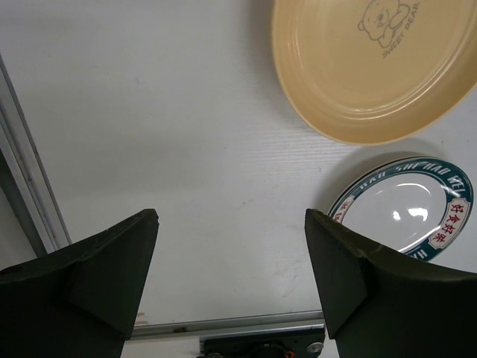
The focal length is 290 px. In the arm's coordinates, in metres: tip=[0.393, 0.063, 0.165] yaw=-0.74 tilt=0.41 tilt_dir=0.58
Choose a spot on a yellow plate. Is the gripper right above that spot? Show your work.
Yellow plate: at (370, 70)
Where the gripper would land: (218, 127)
Offset right in the picture ≈ 0.136 m
Offset up in the picture ≈ 0.050 m
Picture right, in the arm's axes = (cos(yaw), sin(yaw)) = (cos(-0.74), sin(-0.74)) = (0.738, -0.674)
Picture up, in the arm's axes = (-sin(yaw), cos(yaw)) = (0.674, 0.738)
Move = offset right × picture right + offset up × picture up = 0.136 × (0.738, -0.674) + 0.050 × (0.674, 0.738) = (0.134, -0.055) m
Target = tip + move = (0.393, 0.063) + (0.134, -0.055) = (0.527, 0.008) m
Length of the move = √(0.134² + (-0.055)²) = 0.145 m
Lined up (within 0.02 m)? 0.145 ≥ 0.02, so no
